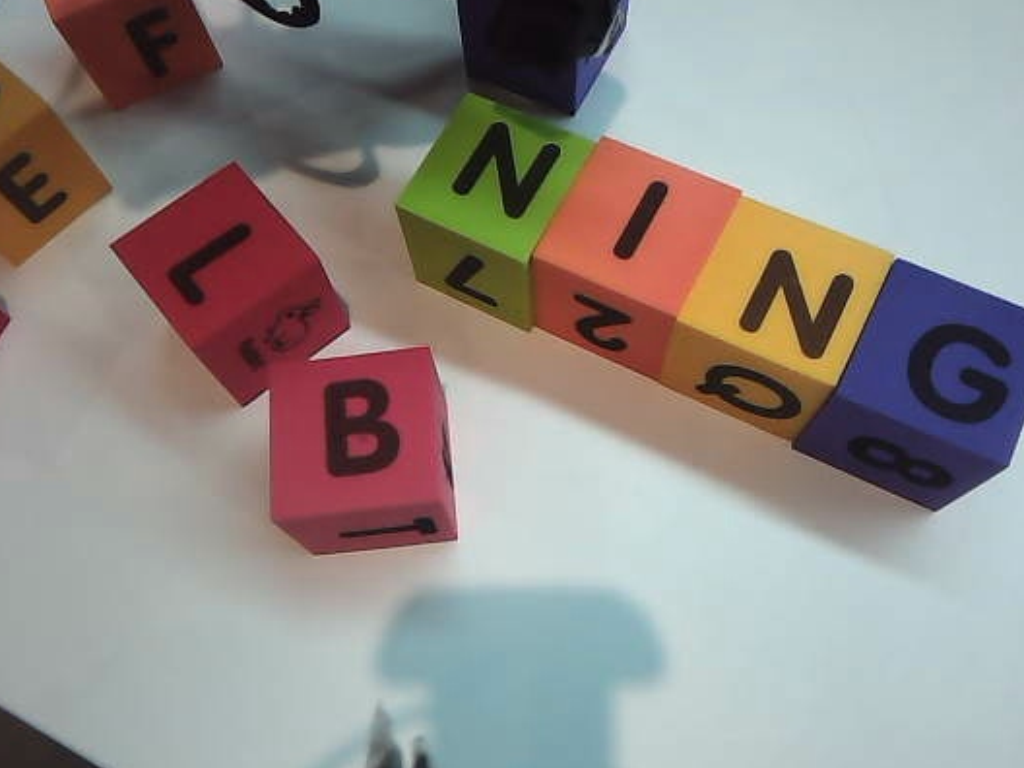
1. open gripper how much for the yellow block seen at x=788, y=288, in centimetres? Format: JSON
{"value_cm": 5.0}
